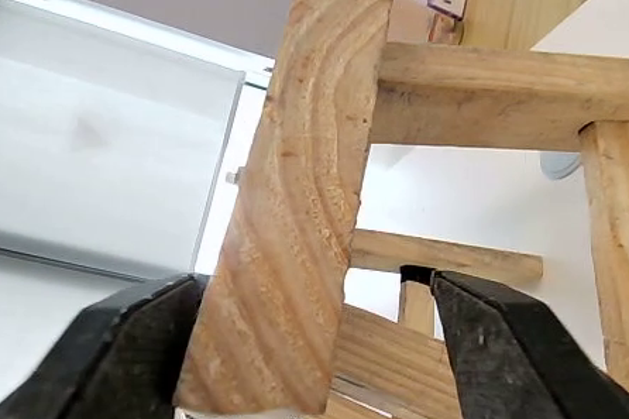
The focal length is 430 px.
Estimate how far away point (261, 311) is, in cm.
8.2
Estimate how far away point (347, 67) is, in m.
0.102
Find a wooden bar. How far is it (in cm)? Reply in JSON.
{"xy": [446, 95], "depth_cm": 12.4}
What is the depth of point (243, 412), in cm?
7.7
